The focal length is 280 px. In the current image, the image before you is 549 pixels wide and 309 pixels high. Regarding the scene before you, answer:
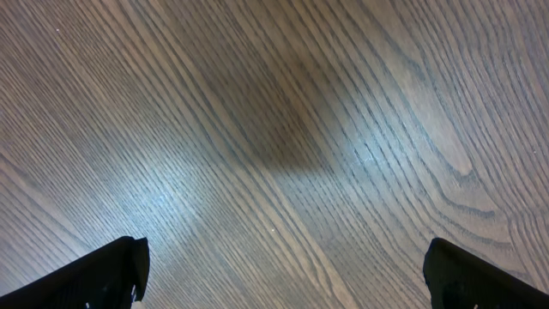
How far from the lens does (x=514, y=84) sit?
18.1 cm

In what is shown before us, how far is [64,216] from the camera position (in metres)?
0.22

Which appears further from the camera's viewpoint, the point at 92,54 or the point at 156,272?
the point at 156,272

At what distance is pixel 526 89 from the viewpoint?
0.18 meters

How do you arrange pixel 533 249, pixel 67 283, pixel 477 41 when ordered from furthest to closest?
pixel 533 249, pixel 477 41, pixel 67 283

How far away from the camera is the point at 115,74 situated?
0.19m

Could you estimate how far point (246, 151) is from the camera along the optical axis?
0.20 m

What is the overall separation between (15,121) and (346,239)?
10.44 inches

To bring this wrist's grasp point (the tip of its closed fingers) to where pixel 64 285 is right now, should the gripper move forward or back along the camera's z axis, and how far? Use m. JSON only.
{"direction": "back", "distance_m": 0.033}

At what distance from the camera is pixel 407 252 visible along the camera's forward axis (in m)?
0.22

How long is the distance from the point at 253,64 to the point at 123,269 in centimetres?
14.4

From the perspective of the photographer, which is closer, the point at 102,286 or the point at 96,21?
the point at 102,286

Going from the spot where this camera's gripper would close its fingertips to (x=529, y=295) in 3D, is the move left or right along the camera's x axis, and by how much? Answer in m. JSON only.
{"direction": "right", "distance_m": 0.056}

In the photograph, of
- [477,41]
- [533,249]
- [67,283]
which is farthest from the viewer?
[533,249]

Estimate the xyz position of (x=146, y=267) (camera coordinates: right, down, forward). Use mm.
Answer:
(-46, 40, 98)

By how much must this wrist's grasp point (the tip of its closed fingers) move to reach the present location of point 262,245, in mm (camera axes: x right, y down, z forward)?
(-10, 38, 126)

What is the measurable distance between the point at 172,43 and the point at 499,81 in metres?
0.22

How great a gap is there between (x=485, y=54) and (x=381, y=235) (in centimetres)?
14.3

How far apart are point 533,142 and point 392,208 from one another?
104 millimetres

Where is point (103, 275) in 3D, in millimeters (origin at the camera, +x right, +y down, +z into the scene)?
(-46, 32, 74)

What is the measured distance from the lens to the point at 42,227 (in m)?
0.23

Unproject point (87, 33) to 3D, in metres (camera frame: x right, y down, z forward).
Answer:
(-0.128, -0.083, 0.187)

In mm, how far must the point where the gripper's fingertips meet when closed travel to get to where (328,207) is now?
122

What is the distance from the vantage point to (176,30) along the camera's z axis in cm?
18.3

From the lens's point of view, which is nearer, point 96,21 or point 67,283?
point 67,283

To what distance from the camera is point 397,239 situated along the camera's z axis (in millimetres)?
214

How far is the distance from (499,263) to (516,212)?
0.143ft
